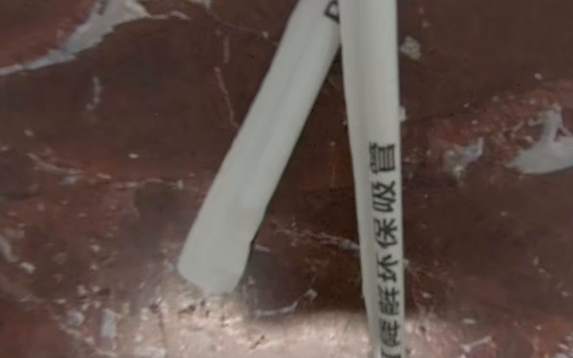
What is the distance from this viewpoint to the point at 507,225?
0.11 metres

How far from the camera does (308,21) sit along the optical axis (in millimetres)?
106

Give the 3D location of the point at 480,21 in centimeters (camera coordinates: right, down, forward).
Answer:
(4.3, -3.2, 10.3)

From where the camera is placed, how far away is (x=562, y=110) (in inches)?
4.16

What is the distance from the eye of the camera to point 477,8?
103 mm

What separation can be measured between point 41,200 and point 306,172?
61 millimetres

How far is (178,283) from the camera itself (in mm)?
124

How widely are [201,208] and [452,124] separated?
6.0cm

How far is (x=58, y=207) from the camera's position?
0.12 metres

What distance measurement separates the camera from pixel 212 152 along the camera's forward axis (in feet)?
0.38

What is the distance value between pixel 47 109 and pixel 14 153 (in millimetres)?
13

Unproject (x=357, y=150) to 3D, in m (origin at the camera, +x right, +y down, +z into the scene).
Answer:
(0.016, -0.006, 0.108)

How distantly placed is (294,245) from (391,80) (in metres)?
0.04

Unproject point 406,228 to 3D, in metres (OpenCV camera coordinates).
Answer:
(0.029, 0.011, 0.115)

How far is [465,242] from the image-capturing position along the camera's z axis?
0.377 feet

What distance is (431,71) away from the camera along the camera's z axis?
10.7 cm

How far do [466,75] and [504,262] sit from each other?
0.141 ft

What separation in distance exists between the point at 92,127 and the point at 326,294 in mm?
65
